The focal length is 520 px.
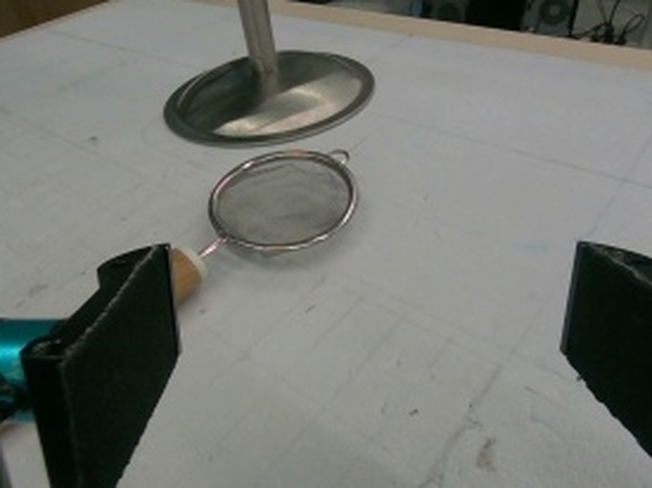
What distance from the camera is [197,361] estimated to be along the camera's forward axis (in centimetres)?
18.9

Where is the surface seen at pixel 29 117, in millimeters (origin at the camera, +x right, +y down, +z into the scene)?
(-222, -95, 382)

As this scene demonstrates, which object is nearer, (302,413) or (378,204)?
(302,413)

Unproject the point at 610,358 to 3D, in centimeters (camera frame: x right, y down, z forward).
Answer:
(4.8, 1.9, 8.7)

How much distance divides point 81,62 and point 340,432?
1.452 ft

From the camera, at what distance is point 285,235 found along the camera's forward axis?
241mm

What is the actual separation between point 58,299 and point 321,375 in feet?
0.414

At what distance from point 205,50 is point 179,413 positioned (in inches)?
14.36

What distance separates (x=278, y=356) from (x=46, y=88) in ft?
1.190

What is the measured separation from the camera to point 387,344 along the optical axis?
0.186 meters

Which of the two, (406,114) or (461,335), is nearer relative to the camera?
(461,335)

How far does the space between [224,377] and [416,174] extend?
0.147 metres

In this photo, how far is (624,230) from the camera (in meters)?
0.219

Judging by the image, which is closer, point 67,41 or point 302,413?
point 302,413

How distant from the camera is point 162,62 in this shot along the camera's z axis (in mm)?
440

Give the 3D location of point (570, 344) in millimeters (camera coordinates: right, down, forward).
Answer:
(47, 19, 98)

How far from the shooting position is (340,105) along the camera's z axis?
33.1 cm

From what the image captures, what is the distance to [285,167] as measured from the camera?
287 millimetres

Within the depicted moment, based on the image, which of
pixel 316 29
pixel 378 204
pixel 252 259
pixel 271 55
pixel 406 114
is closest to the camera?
pixel 252 259

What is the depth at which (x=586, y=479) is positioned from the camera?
0.467 ft

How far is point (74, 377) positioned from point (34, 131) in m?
0.359

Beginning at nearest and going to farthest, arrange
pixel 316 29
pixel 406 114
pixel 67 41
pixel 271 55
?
pixel 406 114 < pixel 271 55 < pixel 316 29 < pixel 67 41

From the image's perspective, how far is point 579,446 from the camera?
0.491 feet
